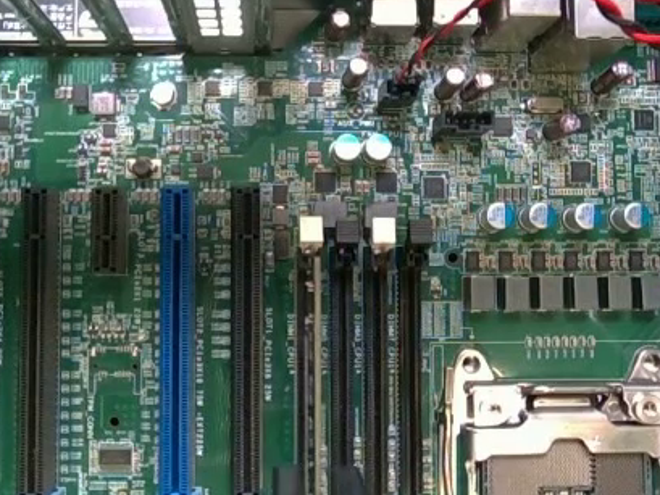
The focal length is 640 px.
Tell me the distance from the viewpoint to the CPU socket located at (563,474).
Estimated at 0.197 m.
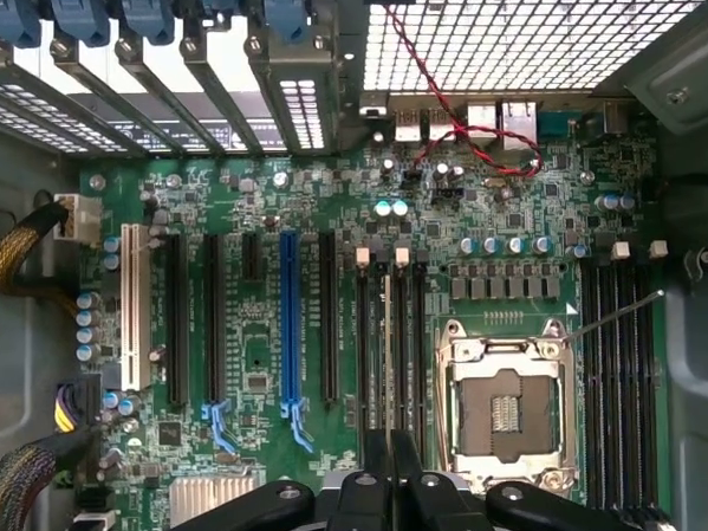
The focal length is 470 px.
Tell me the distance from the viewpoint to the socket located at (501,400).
Estimated at 0.253 m.
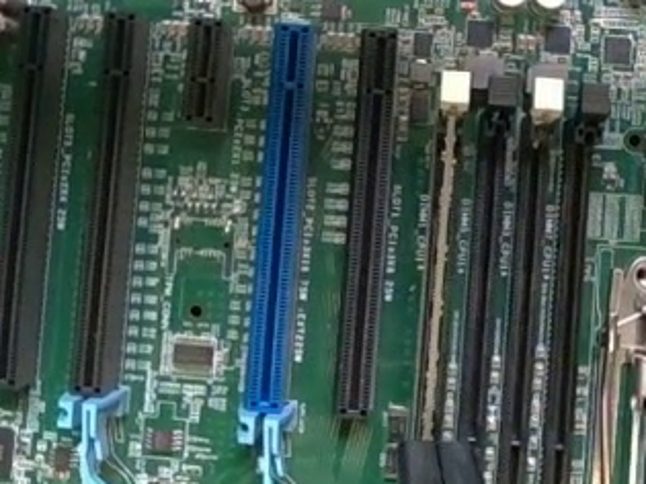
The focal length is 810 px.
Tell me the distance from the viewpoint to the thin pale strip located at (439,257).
Estimated at 0.193 m.
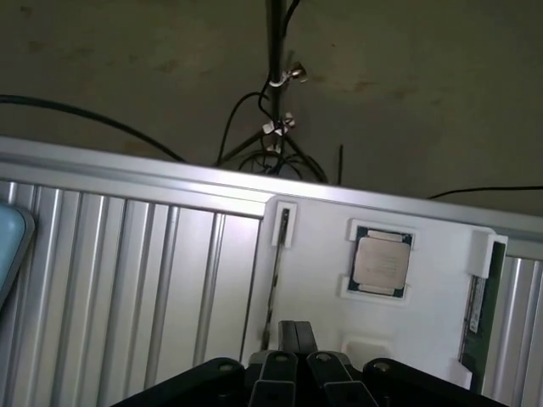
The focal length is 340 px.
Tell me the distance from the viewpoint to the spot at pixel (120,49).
Estimated at 1.156 m.
